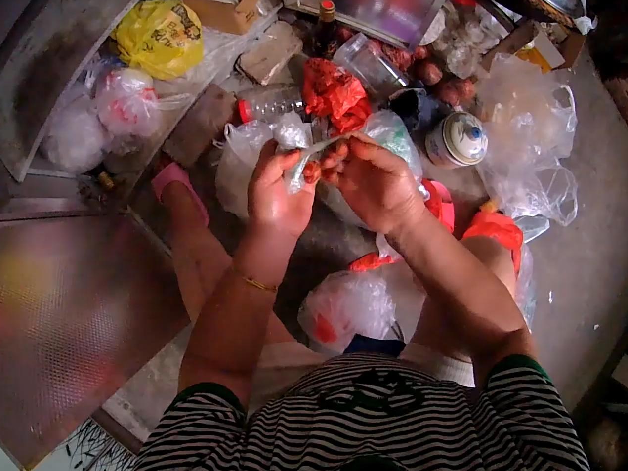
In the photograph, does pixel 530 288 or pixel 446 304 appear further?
pixel 530 288

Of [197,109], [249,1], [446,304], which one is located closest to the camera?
[446,304]

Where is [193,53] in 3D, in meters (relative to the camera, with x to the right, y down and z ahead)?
(-0.265, -0.433, 0.580)

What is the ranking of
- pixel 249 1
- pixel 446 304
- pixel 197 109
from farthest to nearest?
pixel 197 109, pixel 249 1, pixel 446 304

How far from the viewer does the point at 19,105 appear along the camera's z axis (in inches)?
13.71

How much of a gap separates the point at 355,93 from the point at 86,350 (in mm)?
1085

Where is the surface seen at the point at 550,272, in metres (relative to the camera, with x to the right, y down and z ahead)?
(0.931, 0.122, 0.913)

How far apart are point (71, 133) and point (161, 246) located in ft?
1.216

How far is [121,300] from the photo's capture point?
69.5 cm

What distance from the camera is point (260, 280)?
342 mm

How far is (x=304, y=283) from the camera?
0.842 metres

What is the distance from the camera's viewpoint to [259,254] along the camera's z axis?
13.11 inches

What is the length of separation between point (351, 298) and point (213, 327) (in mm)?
433

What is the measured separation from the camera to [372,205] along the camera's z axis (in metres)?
0.328

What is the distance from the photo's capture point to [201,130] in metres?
0.733

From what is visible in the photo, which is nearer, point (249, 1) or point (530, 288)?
point (249, 1)

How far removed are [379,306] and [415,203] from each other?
1.453 feet

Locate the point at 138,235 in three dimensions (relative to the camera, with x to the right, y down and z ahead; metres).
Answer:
(-0.443, -0.005, 0.685)

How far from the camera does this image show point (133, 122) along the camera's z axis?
1.785ft

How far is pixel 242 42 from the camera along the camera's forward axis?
0.655 meters

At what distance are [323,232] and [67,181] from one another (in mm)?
671

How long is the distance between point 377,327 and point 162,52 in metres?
0.826

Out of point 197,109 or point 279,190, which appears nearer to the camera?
point 279,190
